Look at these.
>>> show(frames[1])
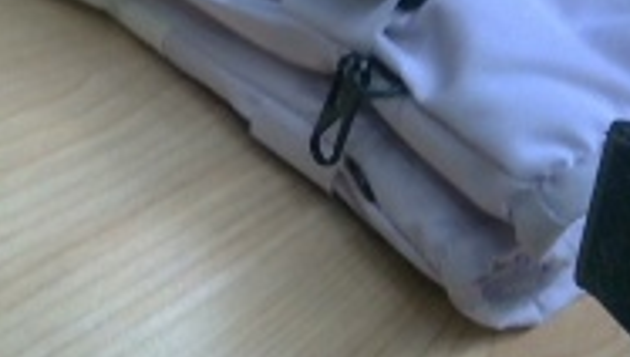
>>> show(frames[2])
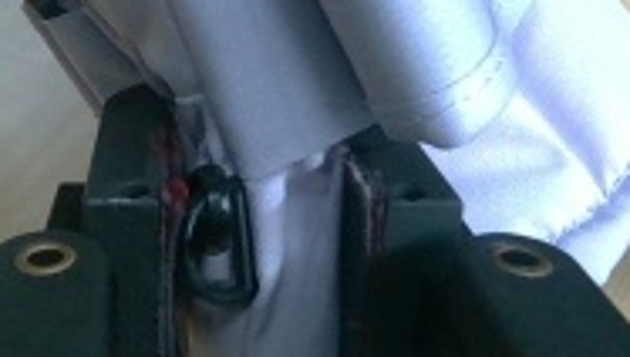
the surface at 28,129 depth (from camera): 9 inches.
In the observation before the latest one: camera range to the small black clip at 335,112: 7 inches.
